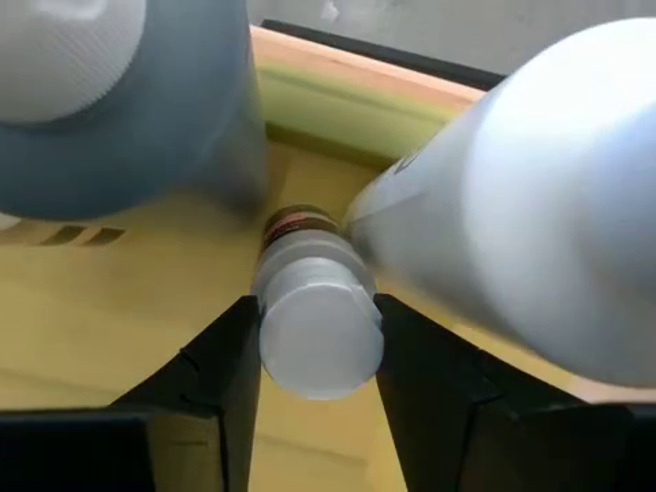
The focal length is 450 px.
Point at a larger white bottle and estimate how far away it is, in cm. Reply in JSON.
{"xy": [545, 217], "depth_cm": 5.0}
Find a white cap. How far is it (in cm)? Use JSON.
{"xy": [22, 59], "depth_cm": 4.0}
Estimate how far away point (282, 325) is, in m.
0.09
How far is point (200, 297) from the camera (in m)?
0.19
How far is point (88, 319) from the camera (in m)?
0.19
